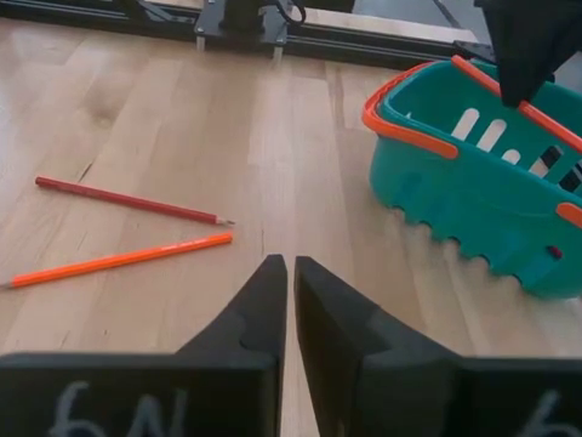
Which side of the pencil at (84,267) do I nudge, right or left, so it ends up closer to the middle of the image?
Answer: Left
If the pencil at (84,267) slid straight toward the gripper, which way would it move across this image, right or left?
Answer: Right
